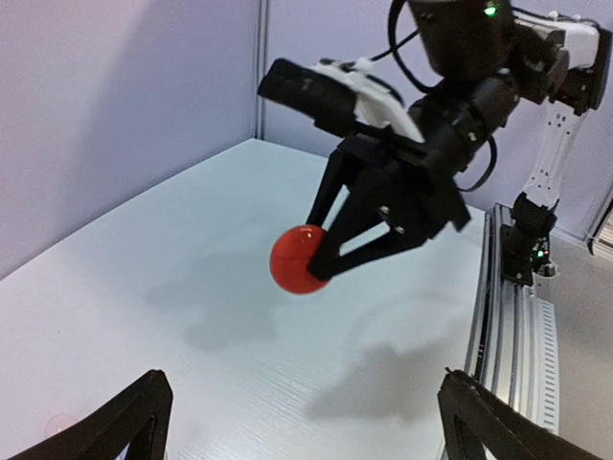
is the camera less than 0.12 m away from the red case at pixel (x=299, y=259)
Write 1 for yes and 0 for no. 0
Along the viewing direction, how far away is point (x=151, y=28)? About 0.531 m.
What is the depth value of point (x=151, y=96)? About 0.608 m.
Is it the case that point (x=551, y=398) lies farther from the camera than point (x=45, y=131)? Write 1 for yes and 0 for no. 0
If I'm looking through this camera, how far away is point (x=171, y=131)? About 0.699 m.
quick q: point (x=113, y=150) farther from cam than point (x=498, y=29)? Write 1 for yes and 0 for no. 1
Could you work out the distance between the red case at pixel (x=299, y=259) and point (x=498, y=29)? About 0.187 m.
